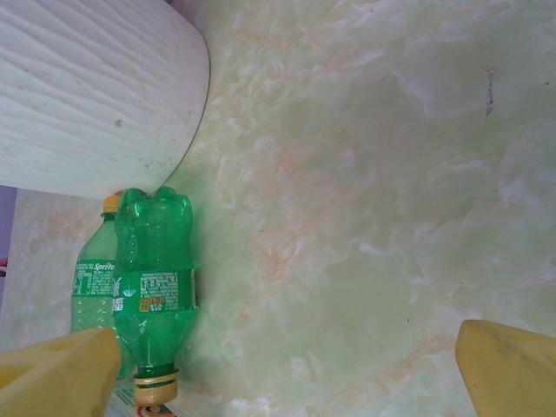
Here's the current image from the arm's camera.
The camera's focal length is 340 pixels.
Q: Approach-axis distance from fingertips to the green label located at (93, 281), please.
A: 16.0 cm
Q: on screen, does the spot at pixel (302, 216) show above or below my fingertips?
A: Above
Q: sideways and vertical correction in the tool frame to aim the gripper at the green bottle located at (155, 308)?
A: 9.2 cm left, 9.5 cm down
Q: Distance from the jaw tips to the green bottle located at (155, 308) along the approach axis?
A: 12.1 cm
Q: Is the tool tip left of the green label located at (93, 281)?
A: Nope
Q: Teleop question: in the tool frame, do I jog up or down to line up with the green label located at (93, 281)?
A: Down
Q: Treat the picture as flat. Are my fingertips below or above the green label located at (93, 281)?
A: Below
